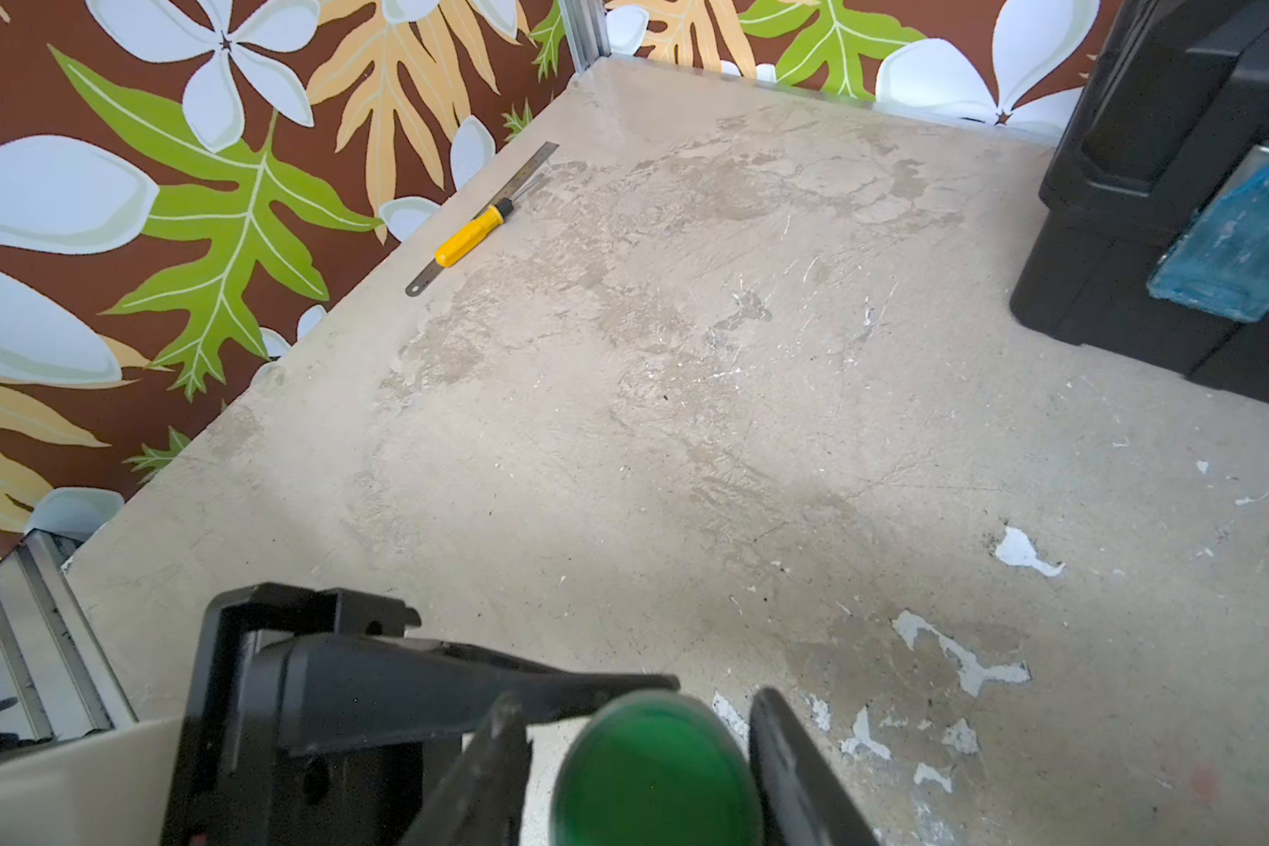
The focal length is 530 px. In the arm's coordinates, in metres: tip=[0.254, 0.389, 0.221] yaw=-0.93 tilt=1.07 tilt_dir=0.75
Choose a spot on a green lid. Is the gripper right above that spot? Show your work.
Green lid: at (658, 791)
Spot straight below the gripper: (636, 721)
Gap right in the image ≈ 0.006 m
Gap up in the image ≈ -0.009 m
Image right, in the arm's axes = (cos(yaw), sin(yaw)) = (cos(-0.93), sin(-0.93)) = (0.598, -0.802)
Image up, in the arm's axes = (-sin(yaw), cos(yaw)) = (0.802, 0.598)
Move = gap right × image right + gap up × image up = 0.006 × (0.598, -0.802) + (-0.009) × (0.802, 0.598) = (-0.004, -0.010) m
Target = tip + move = (0.254, 0.389) + (-0.004, -0.010) = (0.250, 0.379) m
Length of the move = √((-0.004)² + (-0.010)²) = 0.011 m
Lined up (within 0.02 m)? 0.011 < 0.02, so yes
